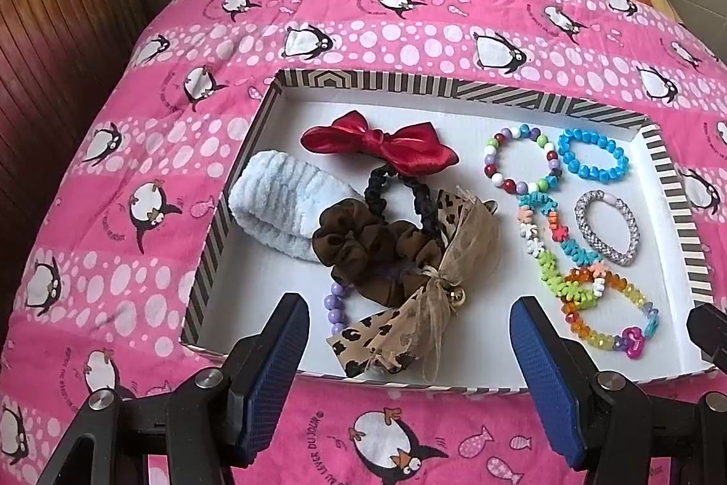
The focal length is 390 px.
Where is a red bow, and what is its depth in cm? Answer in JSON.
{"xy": [378, 142], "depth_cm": 27.3}
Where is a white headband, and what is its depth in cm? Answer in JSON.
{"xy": [280, 208], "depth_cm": 22.6}
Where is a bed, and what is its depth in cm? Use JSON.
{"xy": [413, 48], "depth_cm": 36.2}
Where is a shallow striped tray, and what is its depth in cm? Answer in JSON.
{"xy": [676, 201], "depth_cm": 26.0}
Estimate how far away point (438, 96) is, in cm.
31.2
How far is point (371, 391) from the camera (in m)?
0.20
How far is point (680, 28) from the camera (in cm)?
42.7
